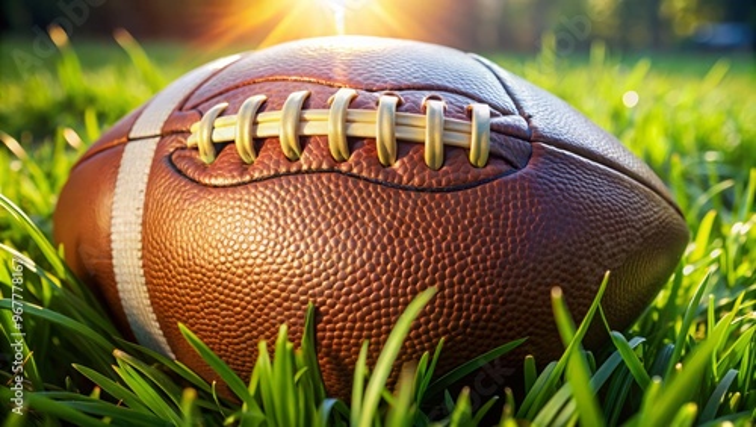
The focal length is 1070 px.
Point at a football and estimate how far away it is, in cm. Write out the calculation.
Position in the image: (363, 209)
Opposite edges: (59, 205), (681, 214)
Apparent span = √((681 - 59)² + (214 - 205)²) = 622 px
Physical span ≈ 25.7 cm
Depth = focal length · physical span / apparent span = 1070 · 25.7 / 622 = 44.2 cm
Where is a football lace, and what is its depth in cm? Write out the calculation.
Position in the image: (343, 127)
Opposite edges: (192, 124), (489, 130)
Apparent span = √((489 - 192)² + (130 - 124)²) = 297 px
Physical span ≈ 12.1 cm
Depth = focal length · physical span / apparent span = 1070 · 12.1 / 297 = 43.6 cm
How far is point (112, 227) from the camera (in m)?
0.479
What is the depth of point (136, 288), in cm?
46.9
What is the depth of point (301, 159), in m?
0.440
